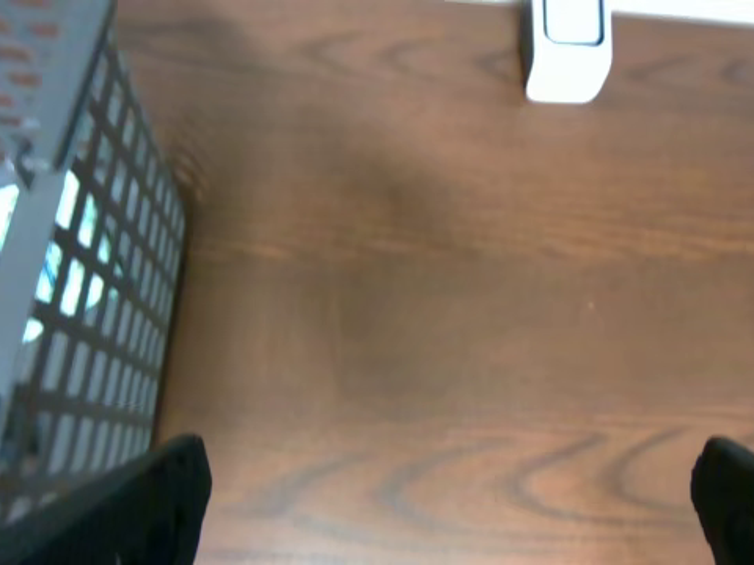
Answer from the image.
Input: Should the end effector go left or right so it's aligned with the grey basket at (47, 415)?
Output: left
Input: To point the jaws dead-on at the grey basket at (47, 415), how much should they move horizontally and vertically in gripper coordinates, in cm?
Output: left 18.3 cm, then down 8.4 cm
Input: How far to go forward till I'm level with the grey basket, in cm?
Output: around 11.0 cm
